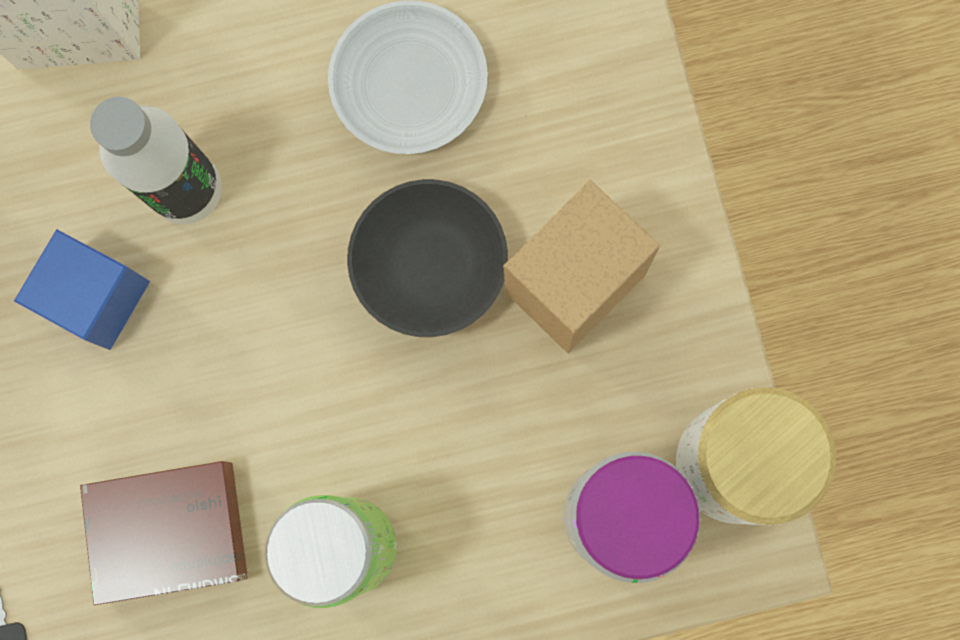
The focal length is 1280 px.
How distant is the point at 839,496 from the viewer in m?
1.555

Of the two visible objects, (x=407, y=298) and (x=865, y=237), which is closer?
(x=407, y=298)

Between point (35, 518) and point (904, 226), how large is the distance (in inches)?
45.93

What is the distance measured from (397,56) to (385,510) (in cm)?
29.4

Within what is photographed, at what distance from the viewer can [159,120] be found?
721 millimetres

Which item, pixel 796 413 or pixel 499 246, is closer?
pixel 796 413

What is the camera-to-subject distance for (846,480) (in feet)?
5.112

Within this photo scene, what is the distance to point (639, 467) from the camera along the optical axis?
0.651 m

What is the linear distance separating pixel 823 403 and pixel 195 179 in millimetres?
1016

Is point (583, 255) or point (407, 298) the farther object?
point (407, 298)

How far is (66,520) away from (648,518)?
379 millimetres

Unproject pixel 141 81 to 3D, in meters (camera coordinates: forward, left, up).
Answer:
(0.843, 0.224, 0.158)

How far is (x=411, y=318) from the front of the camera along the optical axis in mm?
800

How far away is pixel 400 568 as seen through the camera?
78.9 cm

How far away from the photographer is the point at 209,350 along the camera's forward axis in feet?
2.671

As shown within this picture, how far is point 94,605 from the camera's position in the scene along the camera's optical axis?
76.6 cm

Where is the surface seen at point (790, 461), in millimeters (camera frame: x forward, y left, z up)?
(682, -166, -76)
